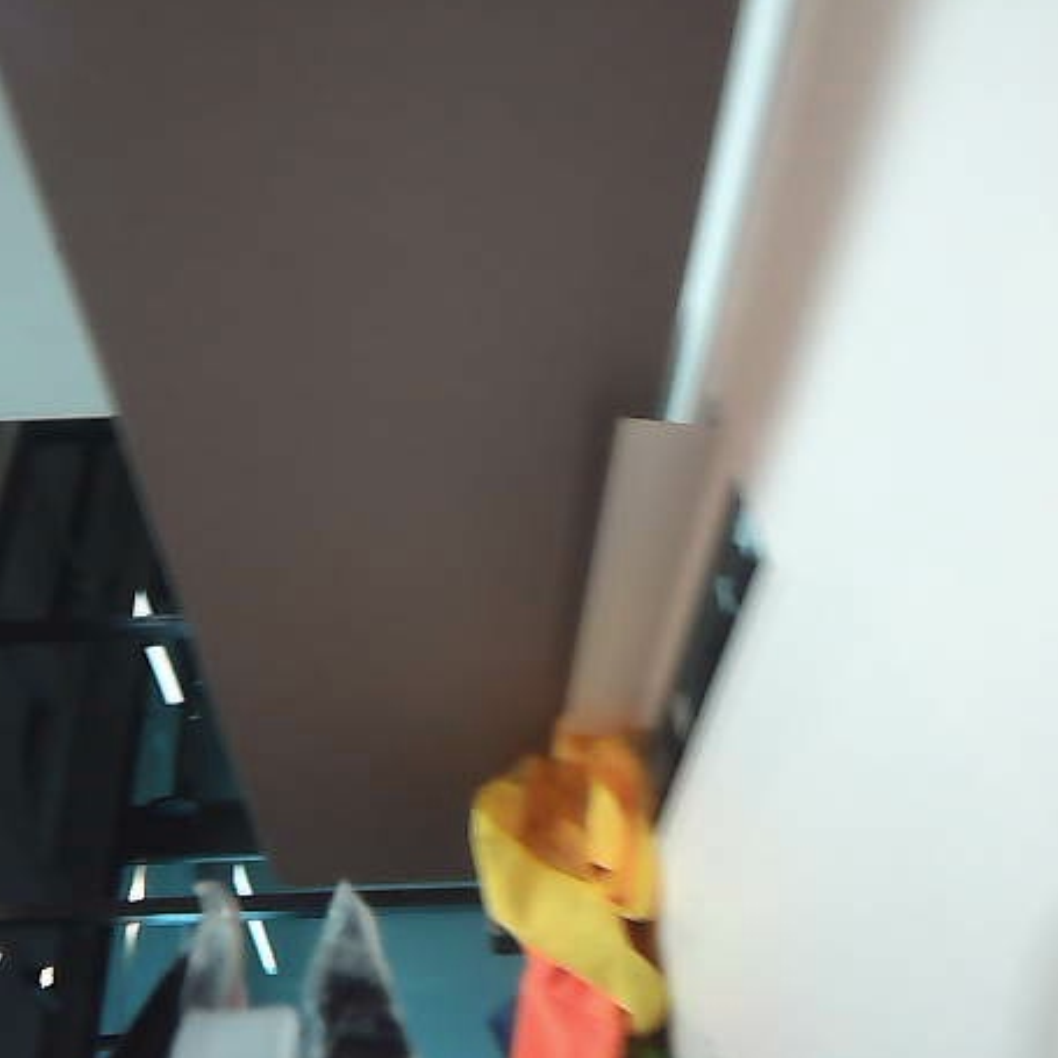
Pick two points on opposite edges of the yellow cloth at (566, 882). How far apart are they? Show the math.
Physical span ≈ 13.5 cm
Opposite edges: (482, 887), (656, 878)
Span in pixels = √((656 − 482)² + (887 − 878)²) = 174 px
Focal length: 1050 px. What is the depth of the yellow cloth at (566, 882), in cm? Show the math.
Depth = focal length × physical span / span in pixels = 1050 × 13.5 / 174 = 81.5 cm
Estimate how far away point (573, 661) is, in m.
0.811
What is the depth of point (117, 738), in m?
5.036
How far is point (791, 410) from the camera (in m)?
0.473
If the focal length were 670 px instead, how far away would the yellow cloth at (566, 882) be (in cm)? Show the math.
Depth = focal length × physical span / span in pixels = 670 × 13.5 / 174 = 52.0 cm
